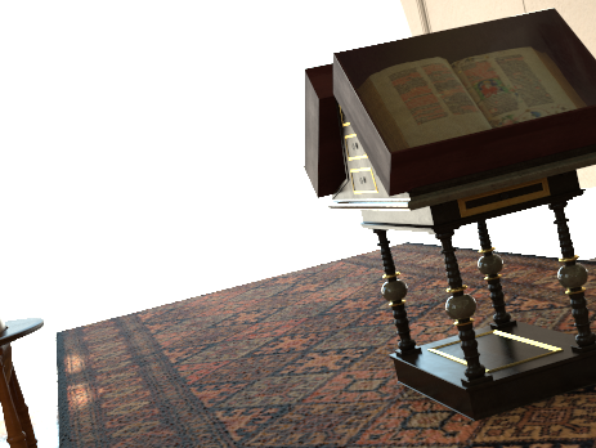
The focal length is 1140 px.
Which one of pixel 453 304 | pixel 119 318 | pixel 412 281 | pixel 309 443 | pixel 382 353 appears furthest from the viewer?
pixel 119 318

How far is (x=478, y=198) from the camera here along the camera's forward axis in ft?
18.4

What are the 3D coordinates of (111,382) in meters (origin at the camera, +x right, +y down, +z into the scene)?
(-1.51, 1.30, 9.45)

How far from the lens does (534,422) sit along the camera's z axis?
535 cm

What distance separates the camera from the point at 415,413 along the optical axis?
6074 mm

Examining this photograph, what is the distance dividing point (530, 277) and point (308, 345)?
2.11 metres

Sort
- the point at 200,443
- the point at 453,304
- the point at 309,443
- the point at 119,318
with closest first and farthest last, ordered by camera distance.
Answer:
the point at 453,304
the point at 309,443
the point at 200,443
the point at 119,318

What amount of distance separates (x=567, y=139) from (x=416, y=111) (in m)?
0.77

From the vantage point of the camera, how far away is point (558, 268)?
9.83 metres

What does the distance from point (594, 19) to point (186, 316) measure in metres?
7.21

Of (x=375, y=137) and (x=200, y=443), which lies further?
(x=200, y=443)

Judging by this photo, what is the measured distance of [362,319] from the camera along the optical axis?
31.5 feet

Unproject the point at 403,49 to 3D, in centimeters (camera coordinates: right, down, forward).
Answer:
(54, -88, 578)

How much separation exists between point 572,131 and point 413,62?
86 cm

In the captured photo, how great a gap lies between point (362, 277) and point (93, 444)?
18.4ft

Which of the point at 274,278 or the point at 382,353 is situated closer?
the point at 382,353

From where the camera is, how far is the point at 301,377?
25.5 feet

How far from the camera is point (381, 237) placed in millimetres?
6778

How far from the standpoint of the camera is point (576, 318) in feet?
19.1

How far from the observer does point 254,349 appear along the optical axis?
941 cm

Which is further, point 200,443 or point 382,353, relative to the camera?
point 382,353

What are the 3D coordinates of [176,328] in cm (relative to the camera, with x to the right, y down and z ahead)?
(-123, 108, 1182)

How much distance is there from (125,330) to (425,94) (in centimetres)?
781
